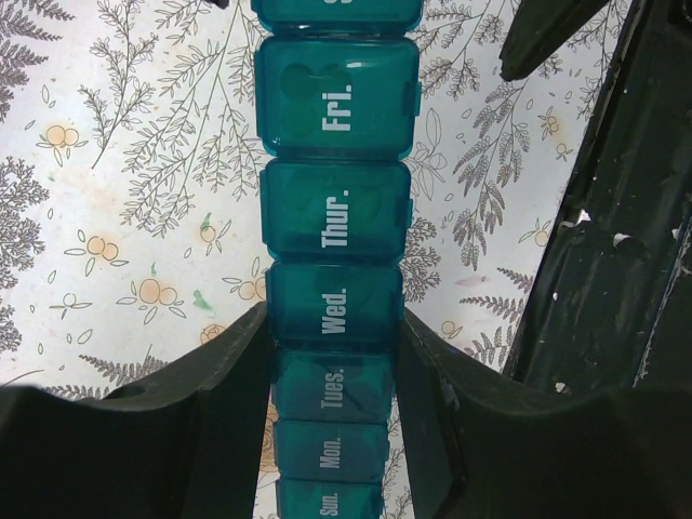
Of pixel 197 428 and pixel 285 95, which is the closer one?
pixel 197 428

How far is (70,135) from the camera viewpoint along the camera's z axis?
21.9cm

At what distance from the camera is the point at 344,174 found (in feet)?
0.36

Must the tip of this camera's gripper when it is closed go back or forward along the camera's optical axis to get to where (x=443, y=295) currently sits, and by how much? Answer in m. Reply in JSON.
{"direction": "forward", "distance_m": 0.084}

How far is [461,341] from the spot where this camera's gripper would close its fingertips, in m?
0.11

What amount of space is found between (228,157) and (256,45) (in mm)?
62

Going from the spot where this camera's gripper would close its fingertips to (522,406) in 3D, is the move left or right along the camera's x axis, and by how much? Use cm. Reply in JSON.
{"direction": "right", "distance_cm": 2.9}

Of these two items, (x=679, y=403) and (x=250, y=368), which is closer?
(x=679, y=403)

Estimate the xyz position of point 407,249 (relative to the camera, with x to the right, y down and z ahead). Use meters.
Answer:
(0.038, -0.008, 0.232)

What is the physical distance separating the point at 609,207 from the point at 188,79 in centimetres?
24.5

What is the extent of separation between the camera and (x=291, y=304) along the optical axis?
12.5 centimetres

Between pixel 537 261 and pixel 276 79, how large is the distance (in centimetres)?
19.0

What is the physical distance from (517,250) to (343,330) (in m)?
0.15

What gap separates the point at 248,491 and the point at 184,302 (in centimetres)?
13.7

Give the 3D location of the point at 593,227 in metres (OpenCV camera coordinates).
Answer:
(0.147, -0.021, 0.242)

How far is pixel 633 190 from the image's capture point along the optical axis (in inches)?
9.55

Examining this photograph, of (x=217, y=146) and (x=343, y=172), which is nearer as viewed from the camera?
(x=343, y=172)

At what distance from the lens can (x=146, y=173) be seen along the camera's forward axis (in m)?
0.22

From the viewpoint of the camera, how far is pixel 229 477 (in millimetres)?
88

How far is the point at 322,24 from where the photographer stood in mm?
100

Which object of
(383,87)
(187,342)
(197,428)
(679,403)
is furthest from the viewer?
(187,342)

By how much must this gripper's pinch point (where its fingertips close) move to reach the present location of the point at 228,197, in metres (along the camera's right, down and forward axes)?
(-0.056, -0.053, 0.075)

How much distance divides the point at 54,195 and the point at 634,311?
326 mm

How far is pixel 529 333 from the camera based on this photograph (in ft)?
0.78

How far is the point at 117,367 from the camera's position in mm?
221

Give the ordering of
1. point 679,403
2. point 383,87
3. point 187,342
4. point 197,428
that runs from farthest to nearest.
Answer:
1. point 187,342
2. point 383,87
3. point 197,428
4. point 679,403

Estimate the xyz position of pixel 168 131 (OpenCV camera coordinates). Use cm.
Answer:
(-8.9, -7.0, 22.2)
